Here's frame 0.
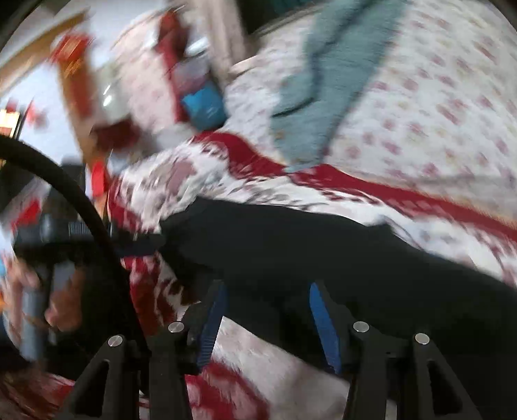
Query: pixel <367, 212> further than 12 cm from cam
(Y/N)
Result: Y
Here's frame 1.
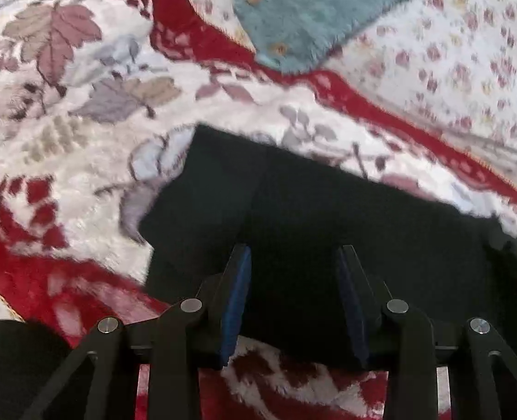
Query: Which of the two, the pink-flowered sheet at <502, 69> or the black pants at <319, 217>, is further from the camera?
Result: I think the pink-flowered sheet.
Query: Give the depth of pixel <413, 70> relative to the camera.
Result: Roughly 37.6 cm from the viewpoint.
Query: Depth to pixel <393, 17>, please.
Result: The camera is 35.6 cm from pixel <393, 17>.
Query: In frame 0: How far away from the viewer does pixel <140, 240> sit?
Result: 20.0 cm.
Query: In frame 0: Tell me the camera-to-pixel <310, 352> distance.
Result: It's about 12.8 cm away.
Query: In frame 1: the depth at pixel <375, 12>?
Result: 34.5 cm.
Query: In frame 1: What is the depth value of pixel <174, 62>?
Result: 36.9 cm or so.
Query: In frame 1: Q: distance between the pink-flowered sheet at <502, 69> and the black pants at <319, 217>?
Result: It comes to 50.4 cm.
